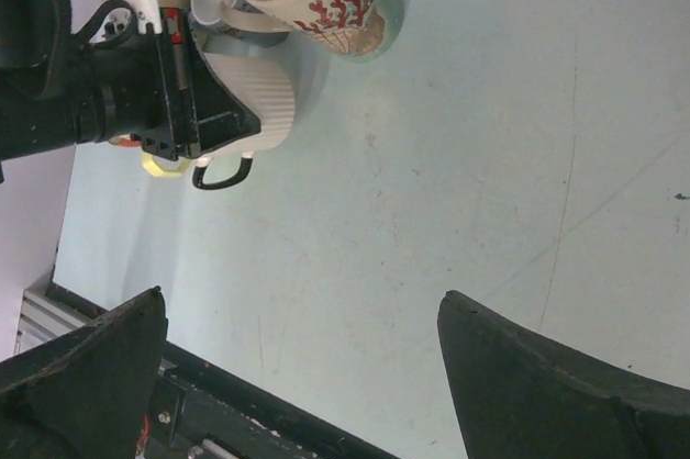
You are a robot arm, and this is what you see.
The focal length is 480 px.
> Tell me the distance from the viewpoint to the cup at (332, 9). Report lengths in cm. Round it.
35 centimetres
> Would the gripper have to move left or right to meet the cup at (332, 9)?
right
